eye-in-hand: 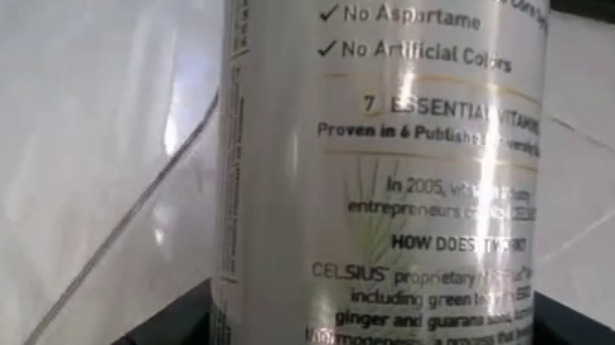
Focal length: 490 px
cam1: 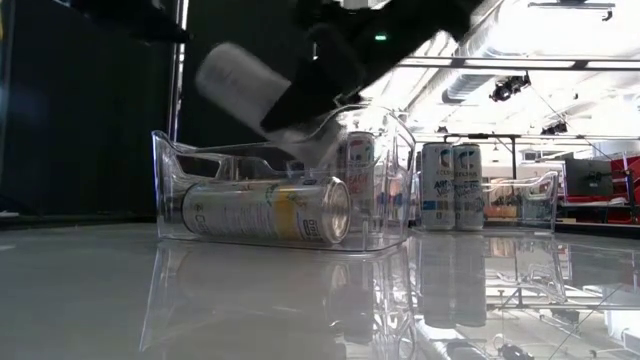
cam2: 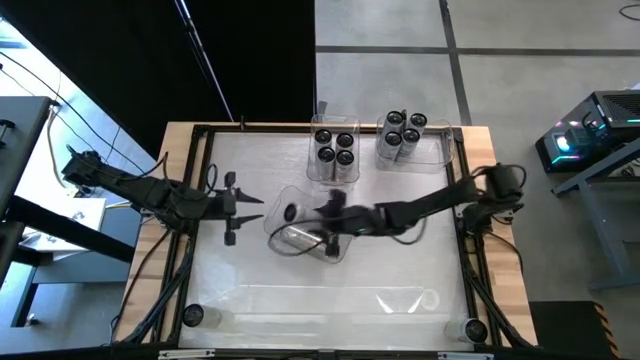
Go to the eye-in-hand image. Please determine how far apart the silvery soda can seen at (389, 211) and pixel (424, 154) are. about 1 cm
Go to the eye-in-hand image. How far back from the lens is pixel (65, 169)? about 24 cm
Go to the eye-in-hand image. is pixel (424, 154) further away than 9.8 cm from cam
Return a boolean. false
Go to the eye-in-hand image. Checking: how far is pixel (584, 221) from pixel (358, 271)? about 32 cm
